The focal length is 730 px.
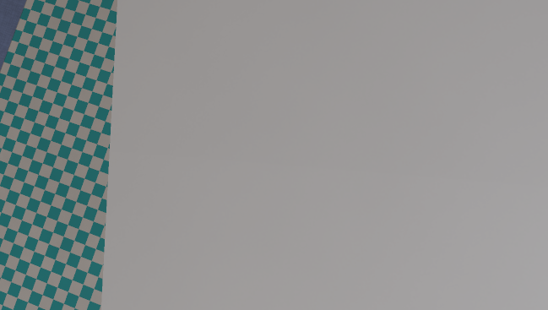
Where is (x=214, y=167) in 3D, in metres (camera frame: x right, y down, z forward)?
(-0.017, 0.004, 0.209)

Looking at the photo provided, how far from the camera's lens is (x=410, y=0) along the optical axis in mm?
205

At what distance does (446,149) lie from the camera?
19.9cm

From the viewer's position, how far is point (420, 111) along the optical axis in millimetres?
201

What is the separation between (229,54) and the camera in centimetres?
21.2

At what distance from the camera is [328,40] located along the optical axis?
20.8 cm

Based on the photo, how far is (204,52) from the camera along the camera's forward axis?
0.213 metres

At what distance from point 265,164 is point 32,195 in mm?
683

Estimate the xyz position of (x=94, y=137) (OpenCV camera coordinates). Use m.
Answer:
(-0.204, -0.020, 0.827)

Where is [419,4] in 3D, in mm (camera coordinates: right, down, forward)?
(40, -42, 205)

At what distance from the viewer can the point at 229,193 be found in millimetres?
207

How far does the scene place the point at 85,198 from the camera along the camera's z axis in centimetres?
82.0

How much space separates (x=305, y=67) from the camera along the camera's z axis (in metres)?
0.208

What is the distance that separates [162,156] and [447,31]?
0.087 metres

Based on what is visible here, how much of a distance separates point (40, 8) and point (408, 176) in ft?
2.458
